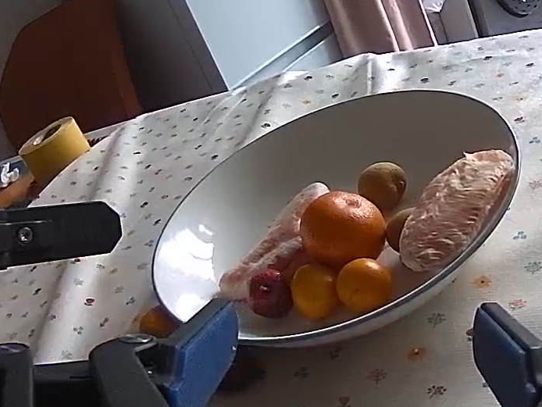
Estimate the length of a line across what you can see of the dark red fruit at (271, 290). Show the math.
Real span ≈ 2.4 cm
Opposite edges: (271, 268), (271, 317)
Span in the image = 317 − 268 = 49 px
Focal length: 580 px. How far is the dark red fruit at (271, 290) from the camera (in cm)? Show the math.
Distance = focal length × real span / span in the image = 580 × 2.4 / 49 = 28.4 cm
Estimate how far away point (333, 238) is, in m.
0.280
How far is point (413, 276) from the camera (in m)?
0.274
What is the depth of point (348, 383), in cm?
24.5
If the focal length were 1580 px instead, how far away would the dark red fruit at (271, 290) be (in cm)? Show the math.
Distance = focal length × real span / span in the image = 1580 × 2.4 / 49 = 77.4 cm
